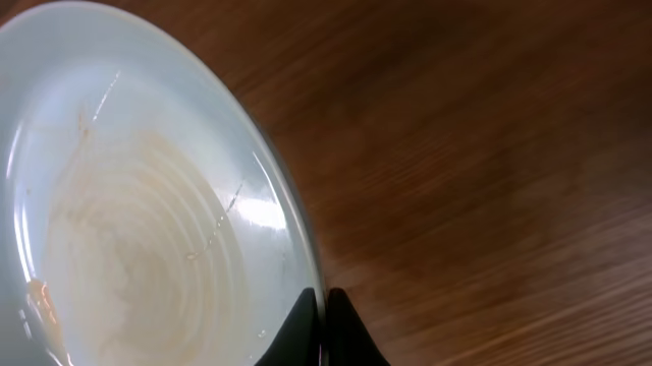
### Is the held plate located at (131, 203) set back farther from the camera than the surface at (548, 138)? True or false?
False.

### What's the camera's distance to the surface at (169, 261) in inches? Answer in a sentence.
The surface at (169, 261) sits about 4.7 in away.

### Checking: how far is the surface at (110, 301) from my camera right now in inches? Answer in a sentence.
Its depth is about 5.3 in.

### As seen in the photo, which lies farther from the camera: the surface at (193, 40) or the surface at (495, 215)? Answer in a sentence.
The surface at (193, 40) is farther.

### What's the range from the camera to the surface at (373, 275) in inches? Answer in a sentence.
It's 10.3 in away.

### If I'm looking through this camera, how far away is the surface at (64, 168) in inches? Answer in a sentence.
It's 5.2 in away.

